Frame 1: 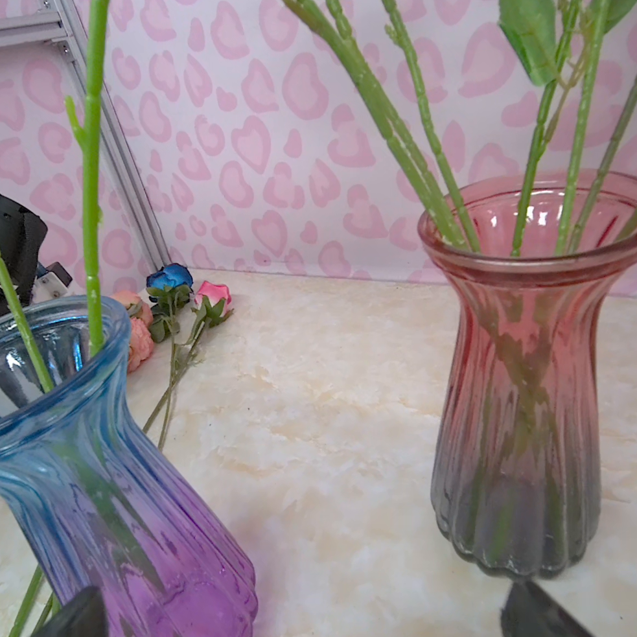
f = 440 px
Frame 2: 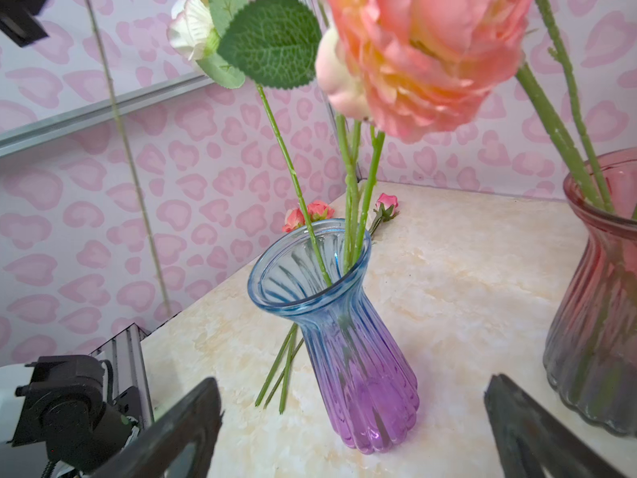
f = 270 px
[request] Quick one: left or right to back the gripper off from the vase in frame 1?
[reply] right
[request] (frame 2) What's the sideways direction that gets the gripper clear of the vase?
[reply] left
